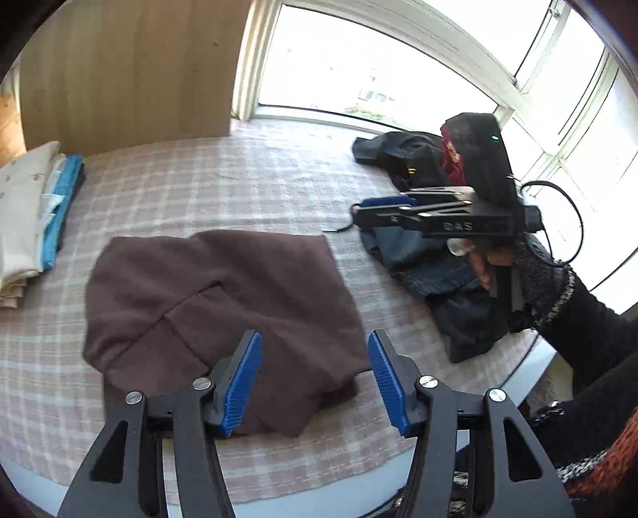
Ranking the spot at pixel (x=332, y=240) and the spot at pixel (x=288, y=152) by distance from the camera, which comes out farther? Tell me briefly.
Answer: Looks like the spot at pixel (x=288, y=152).
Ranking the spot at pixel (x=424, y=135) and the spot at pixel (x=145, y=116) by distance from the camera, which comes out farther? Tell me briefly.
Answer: Looks like the spot at pixel (x=424, y=135).
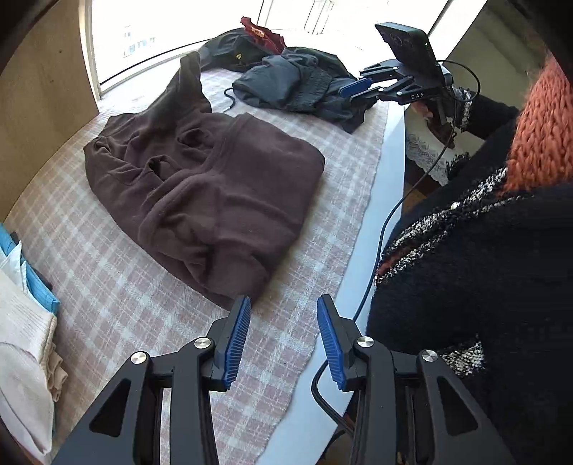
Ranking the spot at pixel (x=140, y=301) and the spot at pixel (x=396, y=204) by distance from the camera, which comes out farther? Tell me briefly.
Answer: Looks like the spot at pixel (x=396, y=204).
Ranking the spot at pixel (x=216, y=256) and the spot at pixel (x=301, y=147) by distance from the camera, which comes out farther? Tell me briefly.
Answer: Looks like the spot at pixel (x=301, y=147).
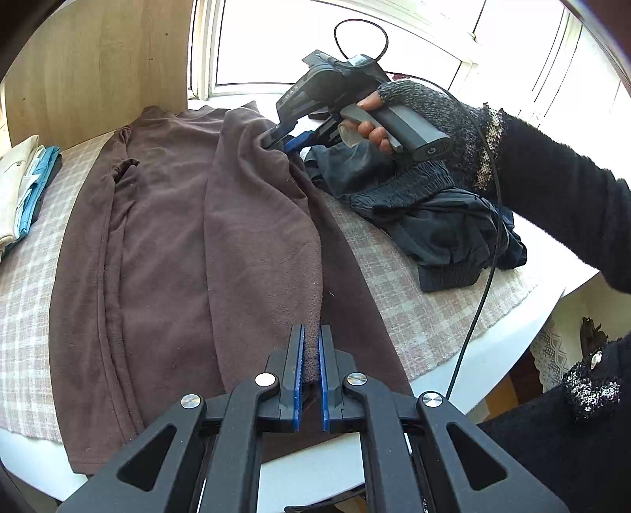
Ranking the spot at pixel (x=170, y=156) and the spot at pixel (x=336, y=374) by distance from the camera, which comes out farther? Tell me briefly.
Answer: Looks like the spot at pixel (x=170, y=156).
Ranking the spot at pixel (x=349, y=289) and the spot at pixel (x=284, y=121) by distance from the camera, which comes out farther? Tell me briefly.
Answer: Looks like the spot at pixel (x=284, y=121).
